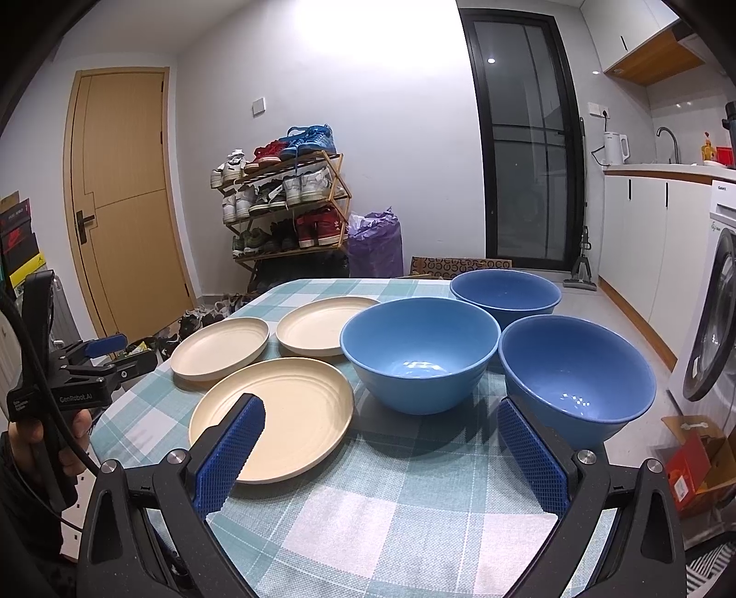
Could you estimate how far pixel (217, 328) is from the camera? The camera is 0.502 meters from pixel (217, 328).
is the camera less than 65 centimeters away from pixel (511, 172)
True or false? false
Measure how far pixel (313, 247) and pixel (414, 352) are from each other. About 1.011 meters apart.
